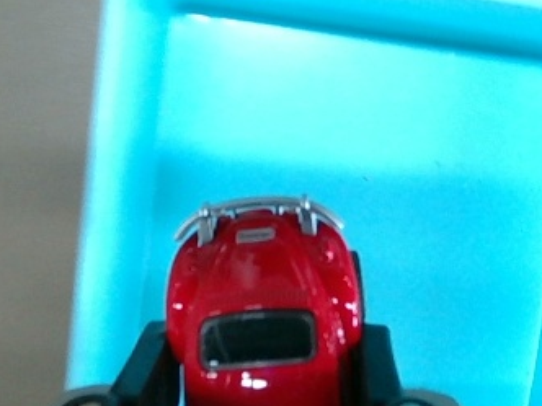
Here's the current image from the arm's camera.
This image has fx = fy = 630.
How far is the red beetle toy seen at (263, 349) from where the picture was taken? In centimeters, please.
13.6
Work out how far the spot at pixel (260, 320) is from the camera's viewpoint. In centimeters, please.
13.7
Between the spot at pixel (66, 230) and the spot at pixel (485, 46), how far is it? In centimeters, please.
23.2
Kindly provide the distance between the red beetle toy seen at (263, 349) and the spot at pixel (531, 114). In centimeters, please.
24.8
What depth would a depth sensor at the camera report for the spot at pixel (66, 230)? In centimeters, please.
32.5
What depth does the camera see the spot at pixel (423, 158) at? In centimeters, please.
32.7
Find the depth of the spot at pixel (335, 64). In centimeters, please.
31.5
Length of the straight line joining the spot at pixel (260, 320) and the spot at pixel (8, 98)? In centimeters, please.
22.9
